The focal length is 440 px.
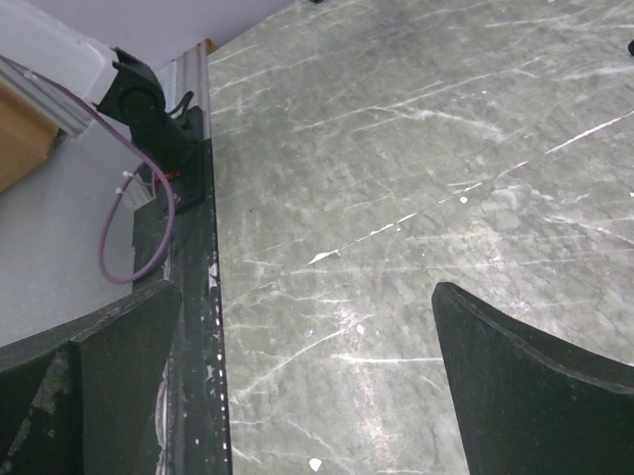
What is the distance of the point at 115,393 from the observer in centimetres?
10.6

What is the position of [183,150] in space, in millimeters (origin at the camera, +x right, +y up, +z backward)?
(-175, 114, -583)

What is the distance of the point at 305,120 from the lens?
0.544 meters

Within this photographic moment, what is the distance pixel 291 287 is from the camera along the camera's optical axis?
16.57 inches

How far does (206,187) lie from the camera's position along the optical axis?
560mm

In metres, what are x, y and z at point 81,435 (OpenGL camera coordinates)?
(-0.049, -0.041, -0.092)

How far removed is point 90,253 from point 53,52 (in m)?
0.266

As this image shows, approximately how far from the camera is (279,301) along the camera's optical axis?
41.9 cm

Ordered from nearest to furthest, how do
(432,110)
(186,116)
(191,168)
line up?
(432,110), (191,168), (186,116)

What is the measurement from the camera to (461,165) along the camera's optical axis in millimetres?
403

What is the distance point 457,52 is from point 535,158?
178 mm

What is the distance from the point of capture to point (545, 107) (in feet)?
1.291

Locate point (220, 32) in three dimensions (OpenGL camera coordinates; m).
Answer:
(-0.172, 0.366, -0.786)

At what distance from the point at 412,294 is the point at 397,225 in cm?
7.1

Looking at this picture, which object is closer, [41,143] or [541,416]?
[541,416]

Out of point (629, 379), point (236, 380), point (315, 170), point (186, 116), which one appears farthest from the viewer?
point (186, 116)

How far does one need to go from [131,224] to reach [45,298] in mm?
158

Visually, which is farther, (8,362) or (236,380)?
(236,380)

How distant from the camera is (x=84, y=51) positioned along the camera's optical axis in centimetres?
46.3

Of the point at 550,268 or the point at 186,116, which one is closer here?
the point at 550,268

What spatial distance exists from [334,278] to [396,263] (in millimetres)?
58

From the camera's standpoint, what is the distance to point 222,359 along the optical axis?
415mm

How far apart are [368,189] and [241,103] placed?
289mm
